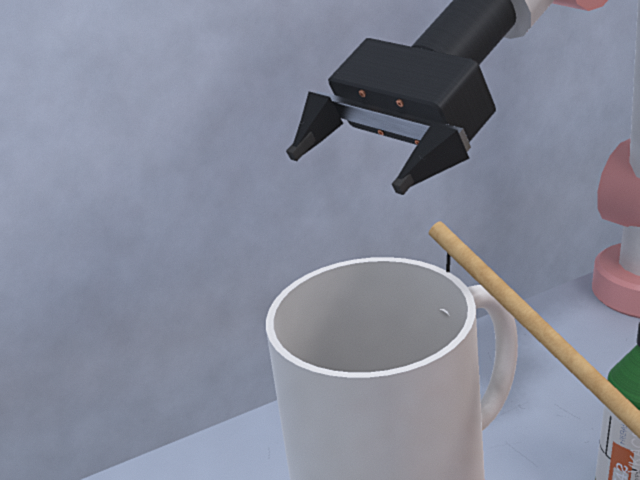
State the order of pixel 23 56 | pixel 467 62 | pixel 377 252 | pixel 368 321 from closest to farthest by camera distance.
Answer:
pixel 368 321, pixel 467 62, pixel 23 56, pixel 377 252

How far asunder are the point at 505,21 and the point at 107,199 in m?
0.410

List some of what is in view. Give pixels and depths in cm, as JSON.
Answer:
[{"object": "mug", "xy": [392, 405], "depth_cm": 46.9}]

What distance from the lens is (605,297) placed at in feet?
3.957

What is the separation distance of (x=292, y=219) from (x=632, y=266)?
0.333 metres

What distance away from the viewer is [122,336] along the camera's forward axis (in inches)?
45.42

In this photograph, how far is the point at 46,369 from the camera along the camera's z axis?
3.654ft

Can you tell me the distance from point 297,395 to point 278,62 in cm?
70.8

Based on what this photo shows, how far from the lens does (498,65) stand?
134.0 cm

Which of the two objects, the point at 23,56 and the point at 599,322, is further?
the point at 599,322

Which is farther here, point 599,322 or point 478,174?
point 478,174

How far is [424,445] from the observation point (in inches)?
19.03

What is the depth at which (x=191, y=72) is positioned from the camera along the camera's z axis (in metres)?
1.098

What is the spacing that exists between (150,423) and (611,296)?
46.3cm

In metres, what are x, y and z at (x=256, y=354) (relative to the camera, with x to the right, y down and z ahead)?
(-0.065, 0.117, 1.268)

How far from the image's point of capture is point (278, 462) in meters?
0.978

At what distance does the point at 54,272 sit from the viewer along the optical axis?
1083 millimetres

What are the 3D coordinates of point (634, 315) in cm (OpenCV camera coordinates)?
(30.0, 7.2, 118.8)
